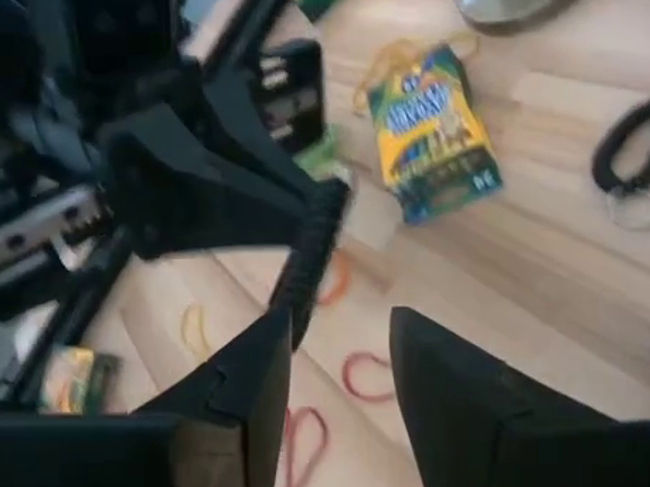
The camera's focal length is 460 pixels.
I'm checking: the crayon box @ [436, 122] further than 700 mm from the camera? Return a boolean.
False
I'm trying to tell which is farther from the camera, the spot at pixel [291, 149] or the spot at pixel [218, 203]. Answer in a sentence.
The spot at pixel [291, 149] is farther.
nearer the camera? the spot at pixel [527, 322] or the spot at pixel [153, 27]
Tell me briefly.
Looks like the spot at pixel [153, 27].
Is the spot at pixel [401, 79] nearer the camera than the spot at pixel [238, 415], or is it the reverse? Tell me briefly.
The spot at pixel [238, 415], by the look of it.
Along the viewing direction, how far away is the spot at pixel [262, 230]? Answer in a sentence.
It's roughly 158 mm from the lens.
